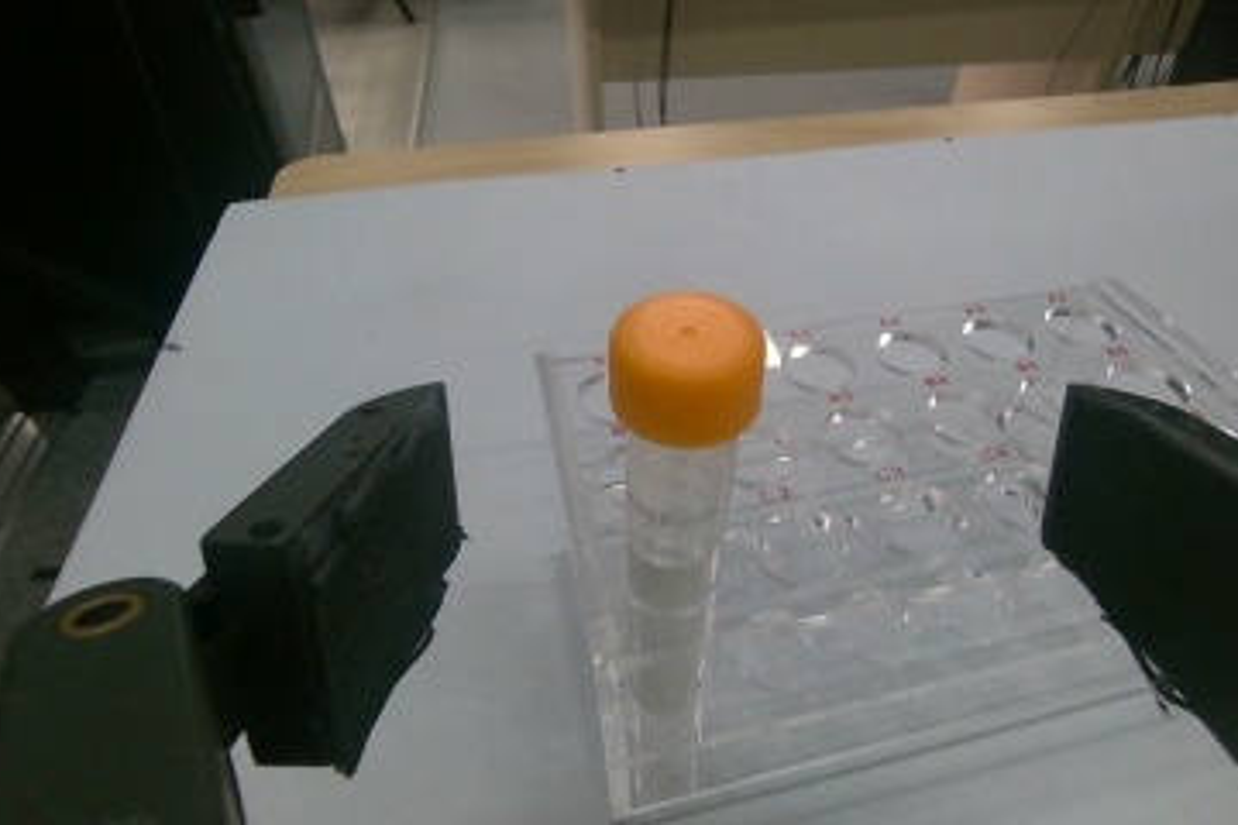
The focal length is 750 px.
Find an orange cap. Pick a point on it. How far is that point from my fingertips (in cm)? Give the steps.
Where the fingertips would meet: at (739, 425), depth ≈ 11.2 cm
Orange cap: at (686, 342), depth ≈ 9.7 cm
Forward = object depth − fingertip depth = 9.7 − 11.2 = -1.5 cm
Right of the fingertips ≈ -0.8 cm
Down from the fingertips ≈ -1.1 cm
Distance = √(forward² + right² + down²) = √((-1.5)² + (-0.8)² + (-1.1)²) = 2.0 cm
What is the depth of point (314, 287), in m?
0.323
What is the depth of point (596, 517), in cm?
14.0
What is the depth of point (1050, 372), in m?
0.175
